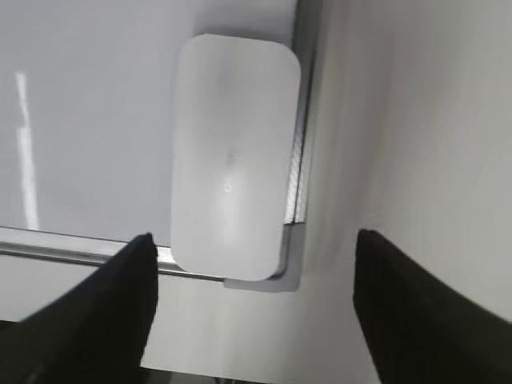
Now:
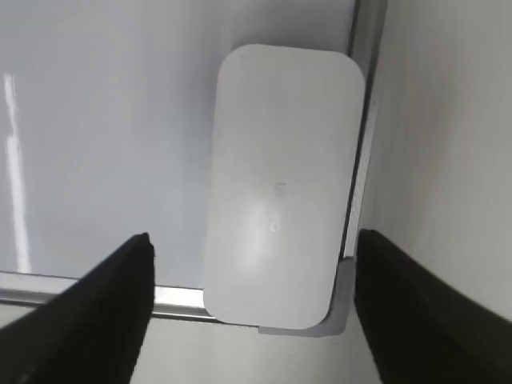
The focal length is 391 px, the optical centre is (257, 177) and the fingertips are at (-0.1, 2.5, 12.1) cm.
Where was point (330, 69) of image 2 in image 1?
[271, 56]
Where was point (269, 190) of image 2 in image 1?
[222, 159]
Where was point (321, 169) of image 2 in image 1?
[266, 141]
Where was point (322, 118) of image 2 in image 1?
[266, 97]
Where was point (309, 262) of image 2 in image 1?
[259, 223]
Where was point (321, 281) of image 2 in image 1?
[271, 239]
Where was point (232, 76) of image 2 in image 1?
[190, 60]
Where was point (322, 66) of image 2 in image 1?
[265, 53]
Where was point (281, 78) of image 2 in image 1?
[231, 62]
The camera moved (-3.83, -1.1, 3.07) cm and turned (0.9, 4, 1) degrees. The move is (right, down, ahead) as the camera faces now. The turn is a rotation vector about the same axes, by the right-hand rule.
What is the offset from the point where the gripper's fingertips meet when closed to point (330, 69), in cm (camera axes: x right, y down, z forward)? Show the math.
Same point in image 1: (271, 56)
Lens distortion: small
With the camera's turn undone = (271, 56) rotated by (-0.9, -4, -1) degrees = (242, 63)
Disparity in x = 242 − 330 = -88 px
Pixels from centre = 242 − 257 = -15 px
Depth = (focal length × move right − pixels from centre × move ahead) / disparity = (391 × (-3.83) − (-15) × 3.07) / (-88) = (-1497.53 − (-46.05)) / (-88) = -1451.48 / (-88) = 16.5 cm
Right of the camera = (x − centre x) × depth / focal length = (330 − 257) × 16.5 / 391 = 3.1 cm
Down from the camera = (y − centre y) × depth / focal length = (69 − 177) × 16.5 / 391 = -4.6 cm
From the fingertips = (right, down, depth) − fingertips = (3.1, -4.6, 16.5) − (-0.1, 2.5, 12.1) = (3.2, -7.1, 4.4) cm
Would the fingertips close on that exact spot? no
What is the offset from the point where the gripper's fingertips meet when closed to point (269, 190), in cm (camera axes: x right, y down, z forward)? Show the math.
Same point in image 1: (222, 159)
Lens distortion: small
With the camera's turn undone = (222, 159) rotated by (-0.9, -4, -1) degrees = (194, 166)
Disparity in x = 194 − 269 = -75 px
Pixels from centre = 194 − 257 = -63 px
Depth = (focal length × move right − pixels from centre × move ahead) / disparity = (391 × (-3.83) − (-63) × 3.07) / (-75) = (-1497.53 − (-193.41)) / (-75) = -1304.12 / (-75) = 17.4 cm
Right of the camera = (x − centre x) × depth / focal length = (269 − 257) × 17.4 / 391 = 0.5 cm
Down from the camera = (y − centre y) × depth / focal length = (190 − 177) × 17.4 / 391 = 0.6 cm
From the fingertips = (right, down, depth) − fingertips = (0.5, 0.6, 17.4) − (-0.1, 2.5, 12.1) = (0.6, -1.9, 5.3) cm
Would the fingertips close on that exact spot? no
